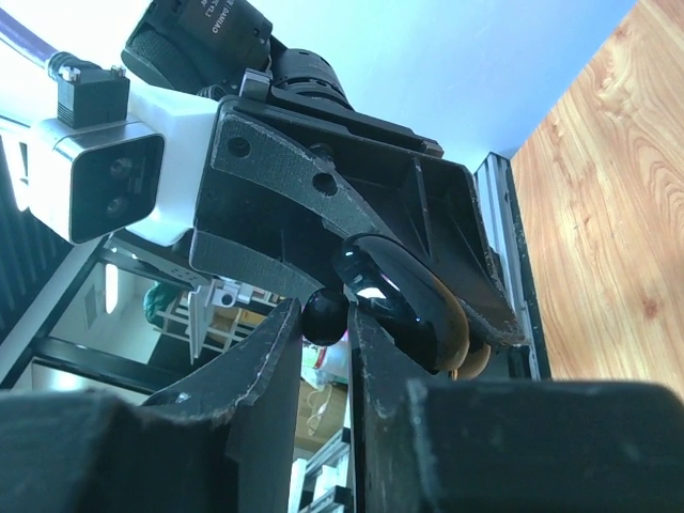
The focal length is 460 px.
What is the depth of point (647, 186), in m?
0.397
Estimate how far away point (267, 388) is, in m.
0.076
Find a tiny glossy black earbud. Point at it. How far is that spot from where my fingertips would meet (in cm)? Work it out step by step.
Where the fingertips would meet: at (325, 309), depth ≈ 14.9 cm
Tiny glossy black earbud: at (403, 294), depth ≈ 13.0 cm
Ahead = object depth - fingertip depth = 13.0 - 14.9 = -1.9 cm
Right of the fingertips ≈ 2.3 cm
Down from the fingertips ≈ -0.7 cm
Total distance = sqrt(ahead^2 + right^2 + down^2) = sqrt((-1.9)^2 + 2.3^2 + (-0.7)^2) = 3.1 cm
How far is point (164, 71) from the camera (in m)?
0.222
